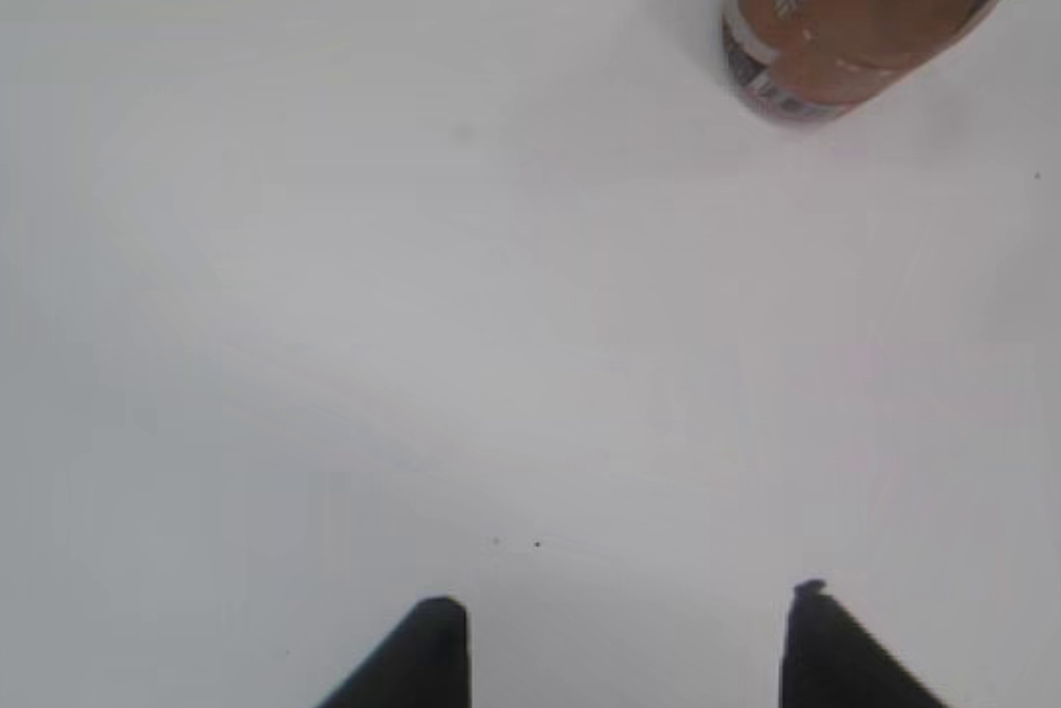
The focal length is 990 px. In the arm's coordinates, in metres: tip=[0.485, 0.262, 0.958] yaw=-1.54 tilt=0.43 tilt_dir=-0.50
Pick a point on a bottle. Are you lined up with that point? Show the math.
Bottle: pixel (821, 31)
Going straight down, the gripper lands at: (483, 509)
Offset right in the image ≈ 0.082 m
Offset up in the image ≈ 0.130 m
Image right, in the arm's axes = (cos(yaw), sin(yaw)) = (cos(-1.54), sin(-1.54)) = (0.031, -1.000)
Image up, in the arm's axes = (-sin(yaw), cos(yaw)) = (1.000, 0.031)
Move = offset right × image right + offset up × image up = 0.082 × (0.031, -1.000) + 0.130 × (1.000, 0.031) = (0.133, -0.078) m
New position = tip + move = (0.485, 0.262) + (0.133, -0.078) = (0.618, 0.184) m
Length of the move = √(0.133² + (-0.078)²) = 0.154 m
Lined up (within 0.02 m)? 0.154 ≥ 0.02, so no
